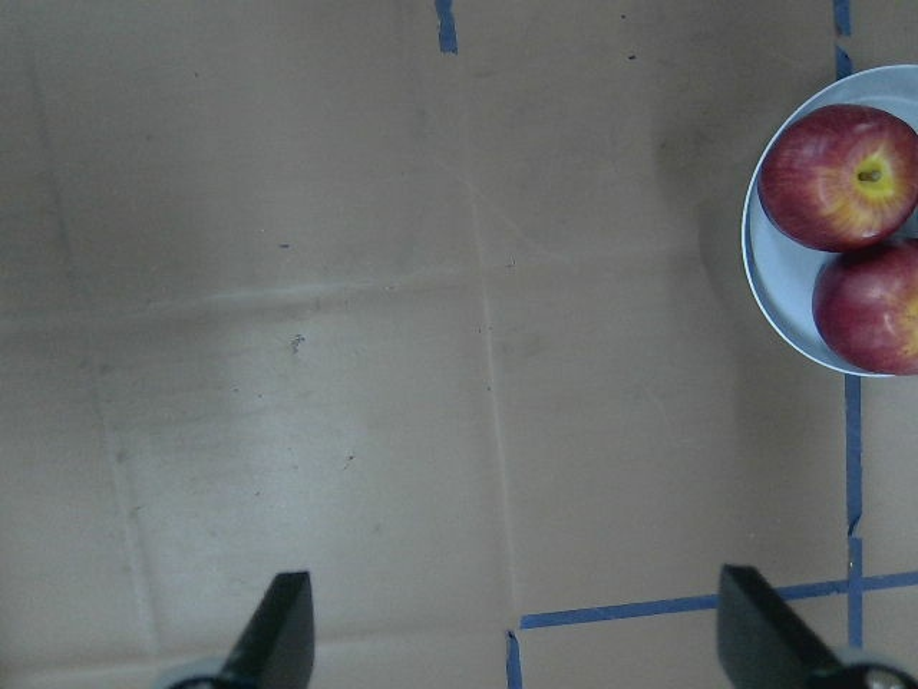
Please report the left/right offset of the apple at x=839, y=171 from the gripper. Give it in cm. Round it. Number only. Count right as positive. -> +18
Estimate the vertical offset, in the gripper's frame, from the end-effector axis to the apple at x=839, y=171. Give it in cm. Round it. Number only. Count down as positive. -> -13
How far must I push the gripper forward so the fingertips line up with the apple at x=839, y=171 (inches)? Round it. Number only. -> 8
